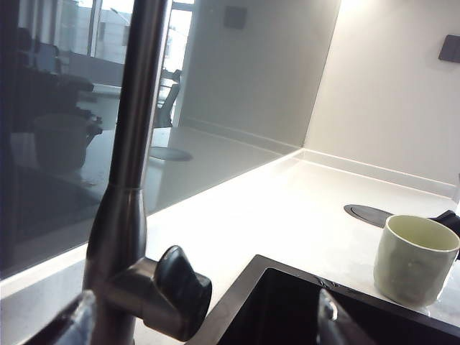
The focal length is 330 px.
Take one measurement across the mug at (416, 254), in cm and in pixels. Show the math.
Actual span ≈ 12.4 cm
Edges: (404, 304), (426, 218)
Span in the image = √((426 − 404)² + (304 − 218)²) = 89 px
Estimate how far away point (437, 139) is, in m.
1.18
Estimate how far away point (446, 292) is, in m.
0.48
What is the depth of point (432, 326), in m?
0.38
